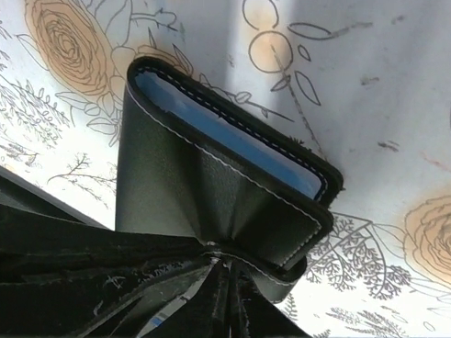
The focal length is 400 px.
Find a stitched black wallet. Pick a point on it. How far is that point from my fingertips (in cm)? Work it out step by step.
Where the fingertips would meet: pixel (230, 269), depth ≈ 14.9 cm
Stitched black wallet: pixel (221, 183), depth ≈ 12.0 cm
Forward = object depth − fingertip depth = 12.0 − 14.9 = -2.9 cm
Right of the fingertips ≈ -0.2 cm
Down from the fingertips ≈ -3.0 cm
Straight-line distance = √(forward² + right² + down²) = √((-2.9)² + (-0.2)² + (-3.0)²) = 4.2 cm
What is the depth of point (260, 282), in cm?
14.4
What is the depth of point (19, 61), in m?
0.163
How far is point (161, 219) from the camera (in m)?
0.153
